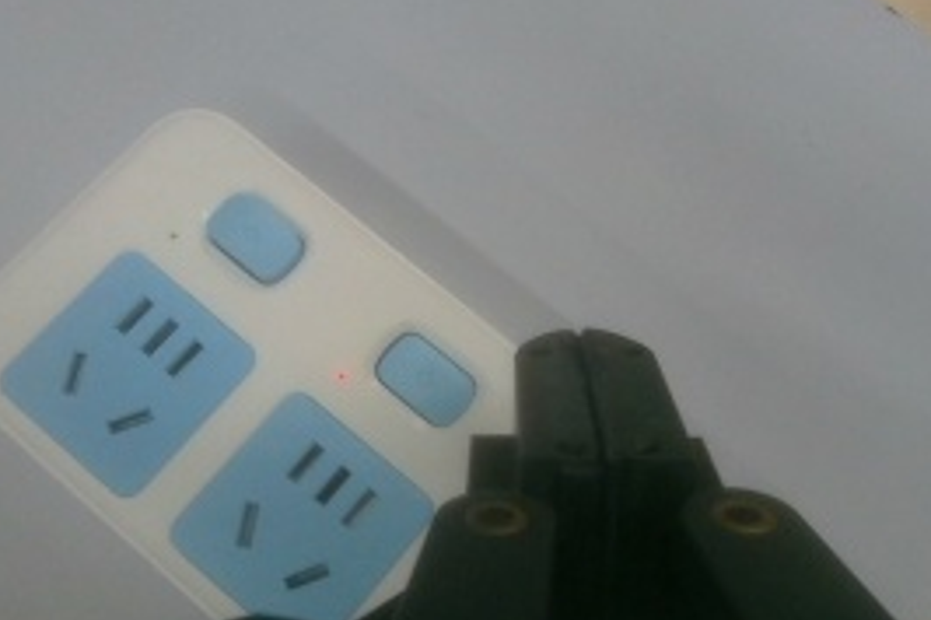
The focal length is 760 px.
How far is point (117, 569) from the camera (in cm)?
15.7
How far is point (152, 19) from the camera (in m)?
0.186
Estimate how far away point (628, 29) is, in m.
0.192
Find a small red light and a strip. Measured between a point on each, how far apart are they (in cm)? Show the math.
Small red light: pixel (341, 380), depth ≈ 13.9 cm
Strip: pixel (15, 317), depth ≈ 13.8 cm
Difference across the image ≈ 6.1 cm
Depth difference = 13.9 - 13.8 = 0.1 cm
Straight-line distance = sqrt(difference across the image^2 + depth difference^2) = sqrt(6.1^2 + 0.1^2) = 6.1 cm
